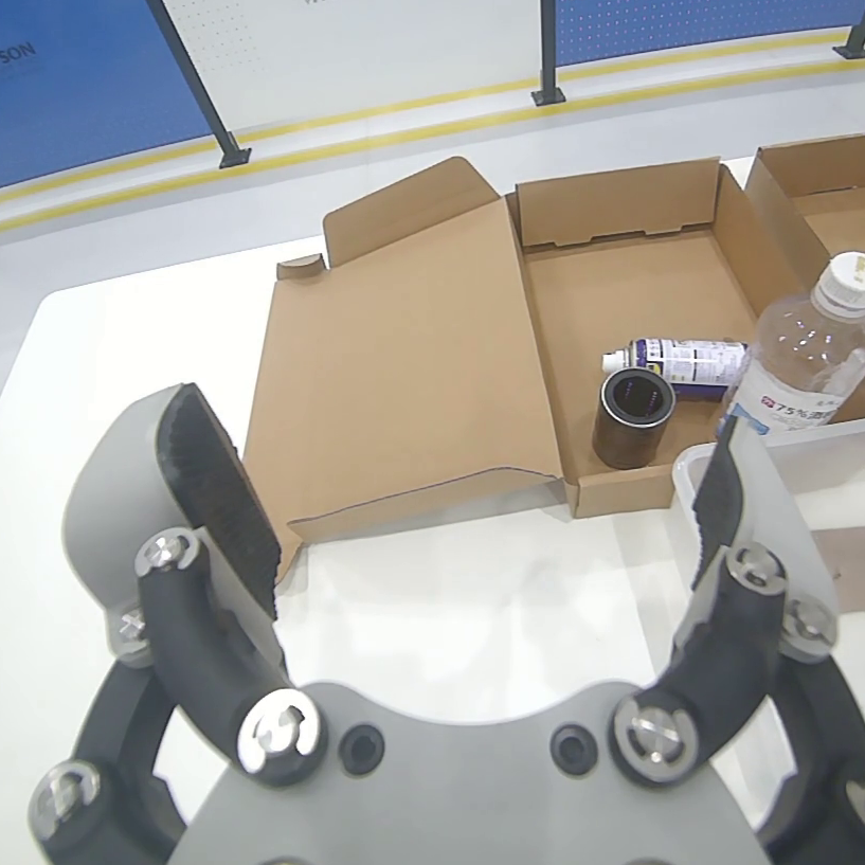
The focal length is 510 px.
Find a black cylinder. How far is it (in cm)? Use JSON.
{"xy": [634, 402], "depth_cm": 37.1}
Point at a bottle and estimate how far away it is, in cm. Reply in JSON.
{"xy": [813, 347], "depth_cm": 27.8}
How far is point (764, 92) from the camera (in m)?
2.065
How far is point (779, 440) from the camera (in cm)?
29.7
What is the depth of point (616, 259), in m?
0.523
